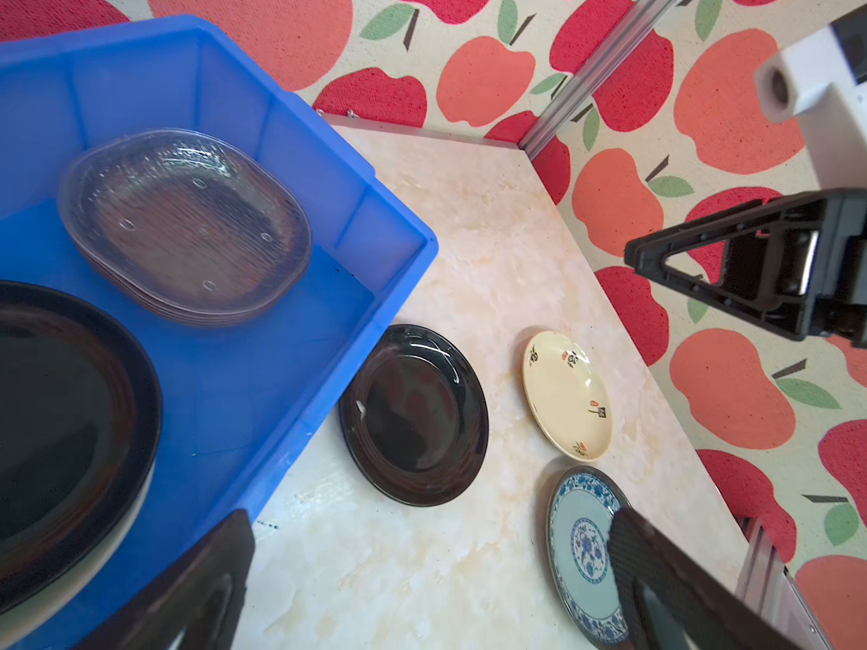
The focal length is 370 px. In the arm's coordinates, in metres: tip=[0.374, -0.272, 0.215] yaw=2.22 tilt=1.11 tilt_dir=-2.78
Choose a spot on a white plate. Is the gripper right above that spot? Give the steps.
White plate: at (566, 393)
Going straight down, the gripper lands at: (275, 554)
Gap right in the image ≈ 0.319 m
Gap up in the image ≈ 0.164 m
Image right, in the arm's axes = (cos(yaw), sin(yaw)) = (cos(2.22), sin(2.22)) = (-0.605, 0.797)
Image up, in the arm's axes = (-sin(yaw), cos(yaw)) = (-0.797, -0.605)
Move = gap right × image right + gap up × image up = 0.319 × (-0.605, 0.797) + 0.164 × (-0.797, -0.605) = (-0.324, 0.155) m
Target = tip + move = (0.374, -0.272) + (-0.324, 0.155) = (0.050, -0.117) m
Distance to move = √((-0.324)² + 0.155²) = 0.359 m
Lined up (within 0.02 m)? 0.359 ≥ 0.02, so no
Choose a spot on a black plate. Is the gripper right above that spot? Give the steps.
Black plate: at (413, 411)
Going straight down, the gripper lands at: (275, 554)
Gap right in the image ≈ 0.098 m
Gap up in the image ≈ 0.104 m
Image right, in the arm's axes = (cos(yaw), sin(yaw)) = (cos(2.22), sin(2.22)) = (-0.605, 0.797)
Image up, in the arm's axes = (-sin(yaw), cos(yaw)) = (-0.797, -0.605)
Move = gap right × image right + gap up × image up = 0.098 × (-0.605, 0.797) + 0.104 × (-0.797, -0.605) = (-0.142, 0.015) m
Target = tip + move = (0.374, -0.272) + (-0.142, 0.015) = (0.232, -0.257) m
Distance to move = √((-0.142)² + 0.015²) = 0.143 m
Lined up (within 0.02 m)? 0.143 ≥ 0.02, so no
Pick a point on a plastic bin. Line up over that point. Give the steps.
Plastic bin: at (19, 104)
Going straight down, the gripper lands at: (275, 554)
Gap right in the image ≈ -0.191 m
Gap up in the image ≈ 0.192 m
Image right, in the arm's axes = (cos(yaw), sin(yaw)) = (cos(2.22), sin(2.22)) = (-0.605, 0.797)
Image up, in the arm's axes = (-sin(yaw), cos(yaw)) = (-0.797, -0.605)
Move = gap right × image right + gap up × image up = -0.191 × (-0.605, 0.797) + 0.192 × (-0.797, -0.605) = (-0.037, -0.268) m
Target = tip + move = (0.374, -0.272) + (-0.037, -0.268) = (0.337, -0.540) m
Distance to move = √((-0.037)² + (-0.268)²) = 0.271 m
Lined up before the move (within 0.02 m)? 0.271 ≥ 0.02, so no
